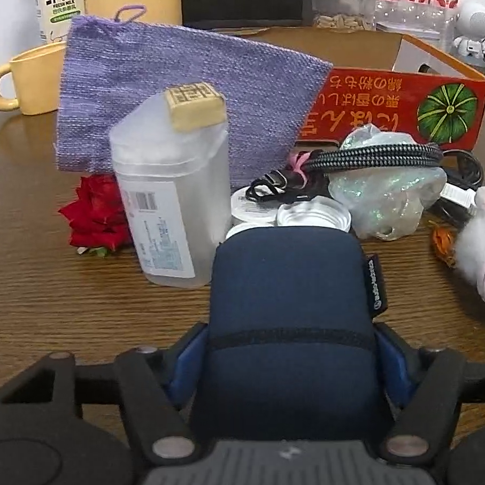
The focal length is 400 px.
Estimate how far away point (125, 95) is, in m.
0.182
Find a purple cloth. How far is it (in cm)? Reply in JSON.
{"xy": [259, 85], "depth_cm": 20.2}
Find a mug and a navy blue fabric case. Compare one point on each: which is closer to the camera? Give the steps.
Mug: at (25, 83), depth ≈ 38.8 cm
Navy blue fabric case: at (287, 282), depth ≈ 15.7 cm
Depths: 15.7 < 38.8
Answer: navy blue fabric case
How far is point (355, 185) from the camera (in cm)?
21.4
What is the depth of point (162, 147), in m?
0.150
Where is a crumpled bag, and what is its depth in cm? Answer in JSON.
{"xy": [385, 197], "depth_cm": 20.7}
